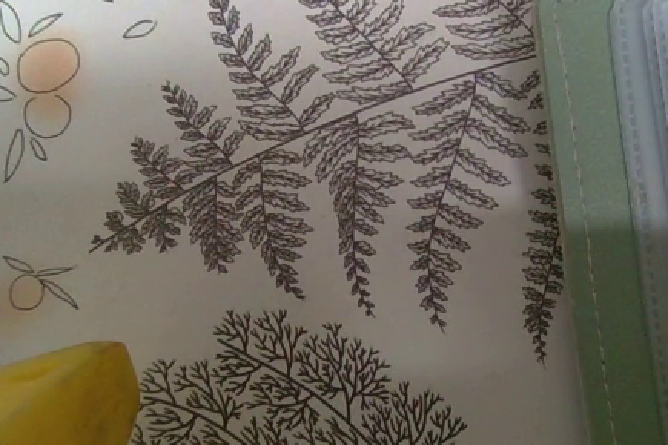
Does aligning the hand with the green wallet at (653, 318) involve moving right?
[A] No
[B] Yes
B
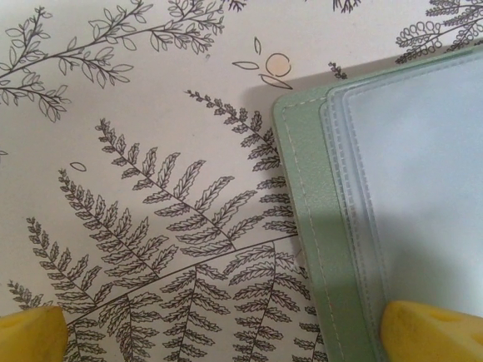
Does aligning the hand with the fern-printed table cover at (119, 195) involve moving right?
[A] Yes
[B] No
B
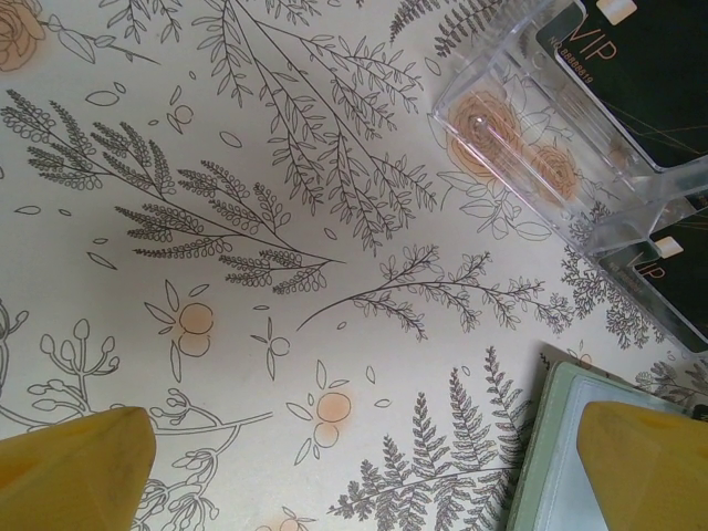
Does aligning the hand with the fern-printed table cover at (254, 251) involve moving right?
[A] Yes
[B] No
B
